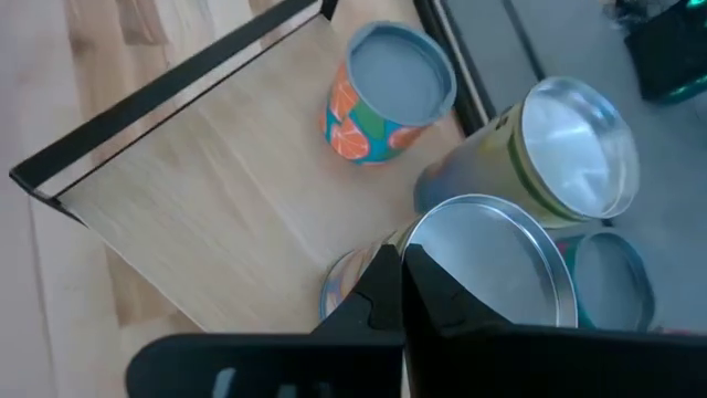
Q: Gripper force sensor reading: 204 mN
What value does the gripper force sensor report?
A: The gripper force sensor reports 204 mN.
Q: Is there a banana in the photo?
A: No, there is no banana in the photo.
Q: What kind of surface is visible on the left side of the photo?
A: It is a light wood-grained surface.
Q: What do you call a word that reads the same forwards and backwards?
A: It is called a palindrome.
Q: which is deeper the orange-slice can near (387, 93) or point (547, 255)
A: the orange-slice can near (387, 93)
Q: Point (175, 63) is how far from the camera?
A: 36.4 cm
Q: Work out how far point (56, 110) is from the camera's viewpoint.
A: 31.6 cm
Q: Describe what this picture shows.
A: Seen from above past a dark gripper, several round cans, one decorated with citrus slices, stand in and around a wooden tray with a black rail.
